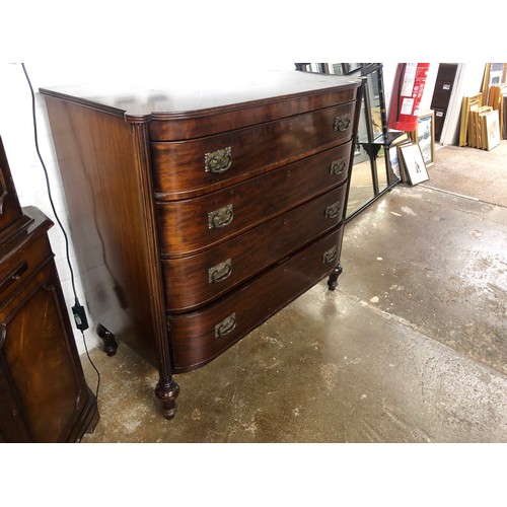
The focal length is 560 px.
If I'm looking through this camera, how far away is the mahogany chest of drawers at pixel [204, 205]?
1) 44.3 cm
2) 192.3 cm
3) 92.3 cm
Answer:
2
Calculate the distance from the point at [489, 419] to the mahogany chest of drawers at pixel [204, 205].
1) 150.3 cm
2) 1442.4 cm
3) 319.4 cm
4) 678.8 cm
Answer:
1
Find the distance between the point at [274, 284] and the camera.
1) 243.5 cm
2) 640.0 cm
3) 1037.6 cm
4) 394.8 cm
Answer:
1
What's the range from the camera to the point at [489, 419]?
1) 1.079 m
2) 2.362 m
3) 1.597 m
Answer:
2
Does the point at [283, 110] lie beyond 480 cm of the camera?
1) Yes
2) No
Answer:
2
